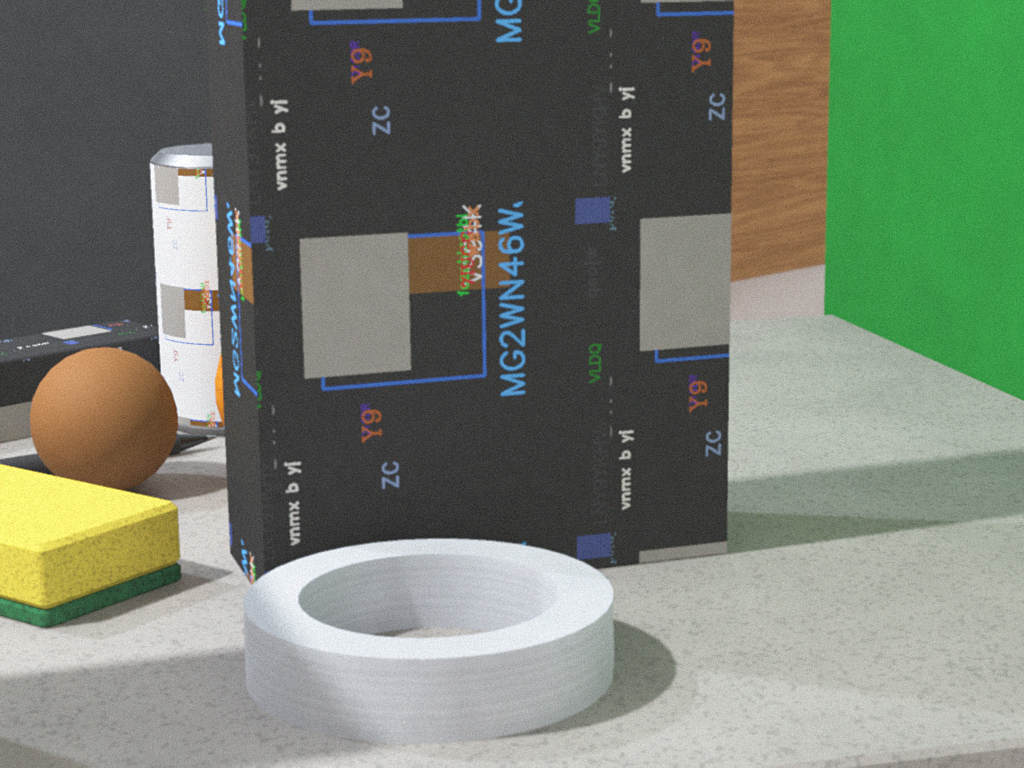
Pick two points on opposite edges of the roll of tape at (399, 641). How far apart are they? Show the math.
Physical size ≈ 10.3 cm
Edges: (245, 641), (612, 641)
Size in the image = 612 - 245 = 367 px
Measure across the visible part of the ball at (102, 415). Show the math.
Physical size ≈ 5.5 cm
Edges: (32, 401), (176, 431)
Size in the image = √((176 - 32)² + (431 - 401)²) = 147 px
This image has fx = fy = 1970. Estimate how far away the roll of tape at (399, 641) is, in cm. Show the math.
Distance = focal length × physical size / size in the image = 1970 × 10.3 / 367 = 55.3 cm
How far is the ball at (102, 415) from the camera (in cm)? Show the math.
Distance = focal length × physical size / size in the image = 1970 × 5.5 / 147 = 73.7 cm
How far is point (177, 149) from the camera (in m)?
0.861
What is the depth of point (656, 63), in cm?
63.9
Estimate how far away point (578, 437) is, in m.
0.657
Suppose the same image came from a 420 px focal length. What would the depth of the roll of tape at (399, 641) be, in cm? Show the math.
Distance = focal length × physical size / size in the image = 420 × 10.3 / 367 = 11.8 cm
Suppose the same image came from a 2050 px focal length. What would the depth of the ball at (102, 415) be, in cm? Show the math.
Distance = focal length × physical size / size in the image = 2050 × 5.5 / 147 = 76.7 cm
